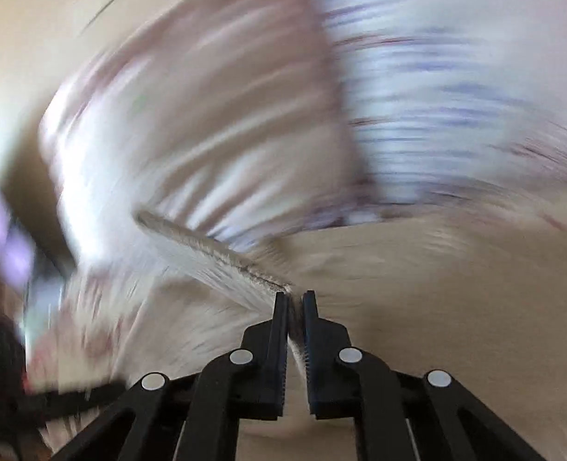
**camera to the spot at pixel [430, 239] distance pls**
Approx. 0.244 meters.

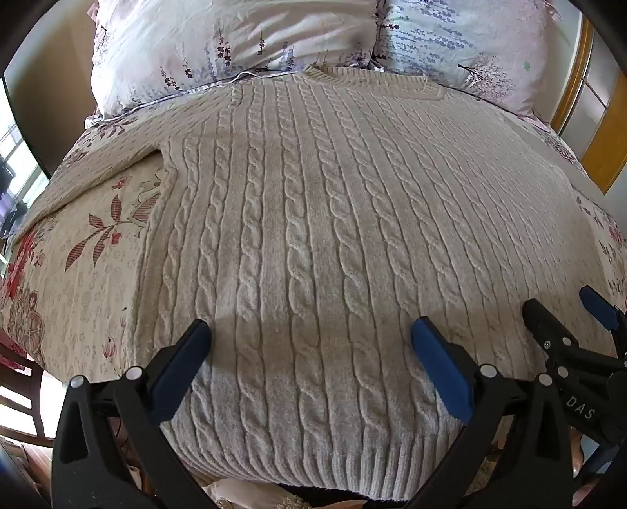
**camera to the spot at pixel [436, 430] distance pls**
Approx. 0.084 meters.

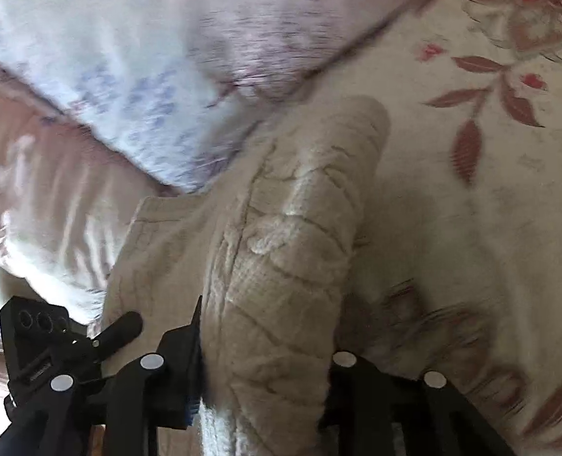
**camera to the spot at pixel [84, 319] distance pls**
Approx. 0.577 meters.

